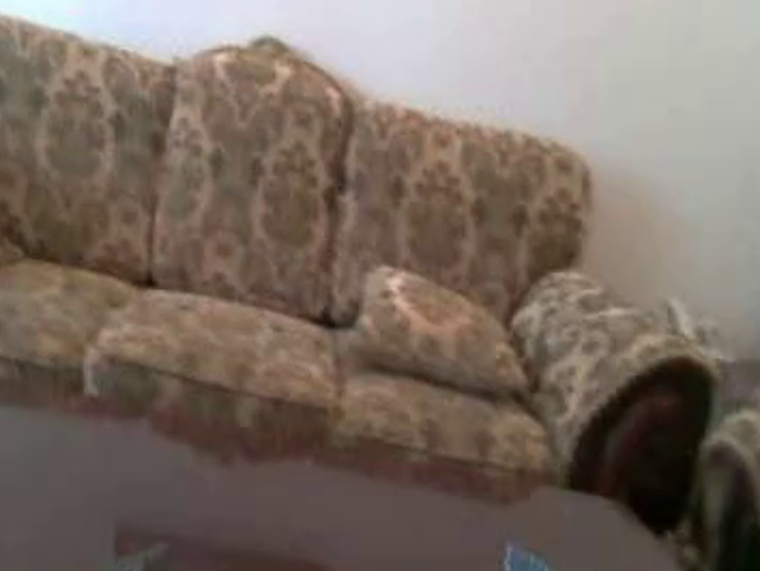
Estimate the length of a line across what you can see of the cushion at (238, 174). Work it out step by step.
Actual size: about 52.1 cm
Opposite edges: (166, 166), (337, 185)
Size in the image = sqrt((337 - 166)^2 + (185 - 166)^2) = 172 px
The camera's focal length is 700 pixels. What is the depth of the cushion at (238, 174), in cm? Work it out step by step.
Distance from the camera = focal length * actual size / size in the image = 700 * 52.1 / 172 = 212.0 cm
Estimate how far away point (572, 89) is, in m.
2.36
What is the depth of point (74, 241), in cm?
209.4
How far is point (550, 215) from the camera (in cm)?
210.9
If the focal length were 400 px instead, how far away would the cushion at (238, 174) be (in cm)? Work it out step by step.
Distance from the camera = focal length * actual size / size in the image = 400 * 52.1 / 172 = 121.2 cm
